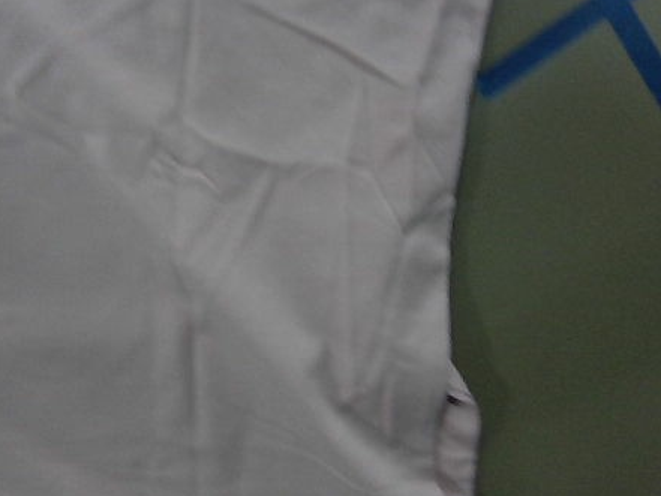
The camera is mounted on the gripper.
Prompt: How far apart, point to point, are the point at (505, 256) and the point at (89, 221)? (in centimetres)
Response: 16.4 centimeters

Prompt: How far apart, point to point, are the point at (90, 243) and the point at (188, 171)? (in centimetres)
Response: 4.8 centimeters

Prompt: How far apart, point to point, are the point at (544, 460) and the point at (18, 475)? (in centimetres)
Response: 21.5 centimeters

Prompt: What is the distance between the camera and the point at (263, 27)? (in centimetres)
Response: 25.7 centimeters

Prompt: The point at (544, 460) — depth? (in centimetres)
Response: 29.4 centimeters

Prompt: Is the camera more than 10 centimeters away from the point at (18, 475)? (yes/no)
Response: Yes

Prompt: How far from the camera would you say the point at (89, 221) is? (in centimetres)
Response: 26.5 centimeters

